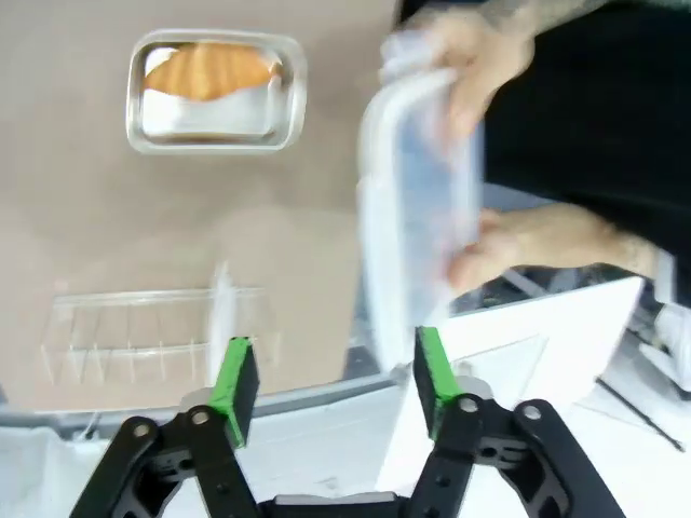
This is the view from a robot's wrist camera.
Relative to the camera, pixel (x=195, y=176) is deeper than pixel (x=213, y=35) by 0.08 m.
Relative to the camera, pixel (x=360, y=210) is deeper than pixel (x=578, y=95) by 0.17 m.
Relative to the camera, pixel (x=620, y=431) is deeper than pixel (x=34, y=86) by 1.52 m.
